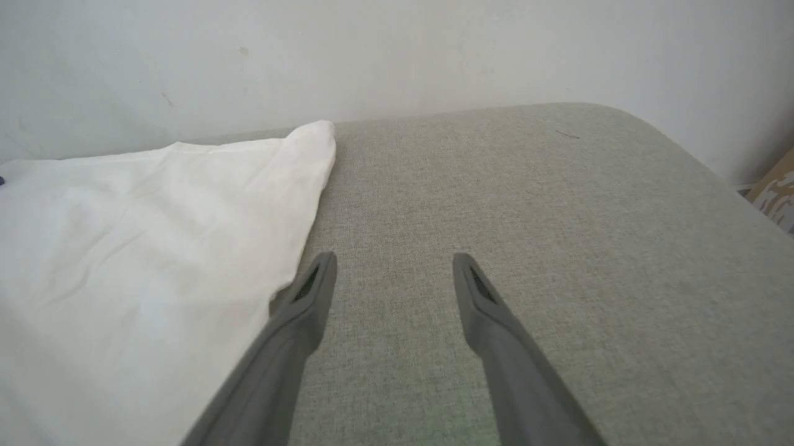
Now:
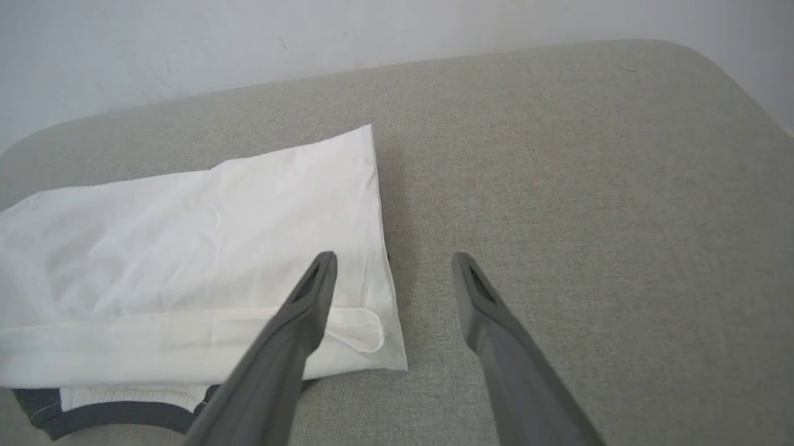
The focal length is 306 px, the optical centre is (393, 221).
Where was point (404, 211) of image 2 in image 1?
hidden
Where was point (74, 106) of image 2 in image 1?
out of view
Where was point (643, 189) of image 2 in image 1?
[628, 306]
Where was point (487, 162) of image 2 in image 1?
[404, 270]
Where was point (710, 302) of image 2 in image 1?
out of view
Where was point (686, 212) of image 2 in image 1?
[694, 343]
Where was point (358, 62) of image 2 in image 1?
[267, 123]
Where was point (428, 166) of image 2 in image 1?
hidden
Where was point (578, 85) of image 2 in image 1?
[516, 155]
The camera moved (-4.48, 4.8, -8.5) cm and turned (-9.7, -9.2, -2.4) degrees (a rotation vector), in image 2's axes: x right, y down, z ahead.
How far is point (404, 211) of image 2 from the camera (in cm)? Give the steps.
Same point in image 1: hidden, so can't triangulate
Estimated depth ≈ 23.2 cm
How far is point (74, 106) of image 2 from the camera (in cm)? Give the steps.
Same point in image 1: out of view, so can't triangulate
Estimated depth ≈ 63.0 cm
